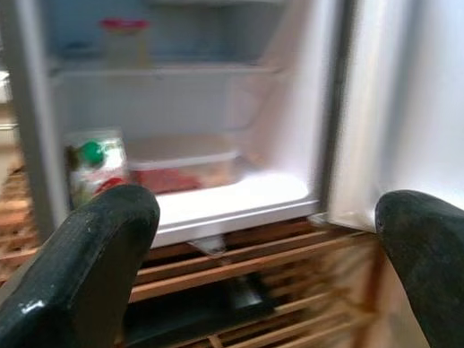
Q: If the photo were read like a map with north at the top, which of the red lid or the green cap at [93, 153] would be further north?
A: The red lid.
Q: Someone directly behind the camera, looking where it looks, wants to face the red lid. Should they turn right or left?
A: Left.
